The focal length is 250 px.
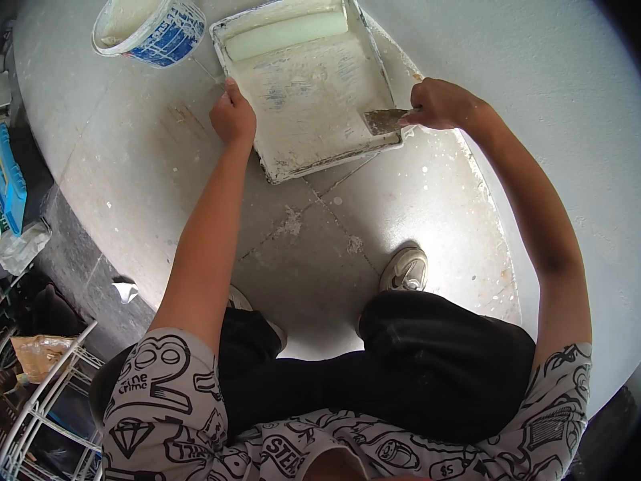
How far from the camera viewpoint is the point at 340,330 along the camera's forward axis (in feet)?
2.165

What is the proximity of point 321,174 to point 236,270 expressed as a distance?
0.301 metres

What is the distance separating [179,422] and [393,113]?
0.502 metres

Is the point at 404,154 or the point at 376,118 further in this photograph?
the point at 404,154

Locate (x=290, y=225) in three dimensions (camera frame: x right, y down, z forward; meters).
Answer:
(-0.065, -0.032, 0.533)

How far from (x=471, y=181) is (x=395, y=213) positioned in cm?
22.3

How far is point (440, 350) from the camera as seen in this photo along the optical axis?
7.86 inches

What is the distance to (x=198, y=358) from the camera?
19.2 centimetres

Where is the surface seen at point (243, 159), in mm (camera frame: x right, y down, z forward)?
(-121, -131, 368)

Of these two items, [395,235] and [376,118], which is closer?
[376,118]

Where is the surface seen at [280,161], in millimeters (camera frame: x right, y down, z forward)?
(-77, -154, 461)

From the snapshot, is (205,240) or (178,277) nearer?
(178,277)

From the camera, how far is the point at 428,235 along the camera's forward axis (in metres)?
0.558

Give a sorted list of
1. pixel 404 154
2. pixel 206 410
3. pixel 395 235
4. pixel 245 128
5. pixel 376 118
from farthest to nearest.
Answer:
pixel 395 235 → pixel 404 154 → pixel 376 118 → pixel 245 128 → pixel 206 410

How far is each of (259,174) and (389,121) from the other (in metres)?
0.280

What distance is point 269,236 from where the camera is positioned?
1.773ft

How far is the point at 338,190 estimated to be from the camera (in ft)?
1.672

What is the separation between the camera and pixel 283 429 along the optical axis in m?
0.192

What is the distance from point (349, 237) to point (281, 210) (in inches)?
6.26

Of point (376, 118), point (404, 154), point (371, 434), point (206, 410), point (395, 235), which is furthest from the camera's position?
point (395, 235)

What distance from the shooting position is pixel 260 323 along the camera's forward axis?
55.8 cm

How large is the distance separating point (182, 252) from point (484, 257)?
2.379ft

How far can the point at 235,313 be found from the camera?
1.686 feet
